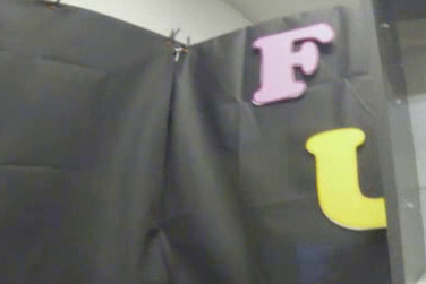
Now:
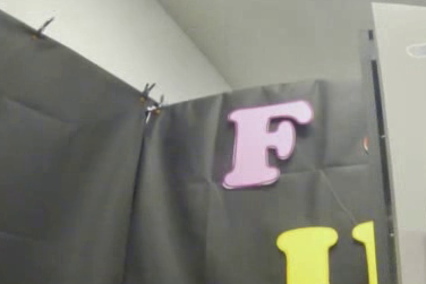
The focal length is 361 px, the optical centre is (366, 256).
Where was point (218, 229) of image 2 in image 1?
[250, 141]
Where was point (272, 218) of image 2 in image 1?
[301, 126]
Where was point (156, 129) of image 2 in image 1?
[186, 64]
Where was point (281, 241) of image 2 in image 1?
[311, 144]
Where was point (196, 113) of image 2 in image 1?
[222, 46]
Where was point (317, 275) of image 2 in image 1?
[346, 173]
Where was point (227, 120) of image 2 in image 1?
[252, 47]
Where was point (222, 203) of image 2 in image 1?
[253, 118]
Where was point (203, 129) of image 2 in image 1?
[230, 58]
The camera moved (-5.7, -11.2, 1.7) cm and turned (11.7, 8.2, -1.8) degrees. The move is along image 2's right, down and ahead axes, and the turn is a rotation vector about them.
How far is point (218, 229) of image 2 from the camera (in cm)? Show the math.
Same point in image 1: (250, 141)
Lens distortion: too large to triangulate
Depth ≈ 101.5 cm
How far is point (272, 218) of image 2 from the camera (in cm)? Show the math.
Same point in image 1: (301, 126)
Lens distortion: too large to triangulate
Depth ≈ 101.9 cm
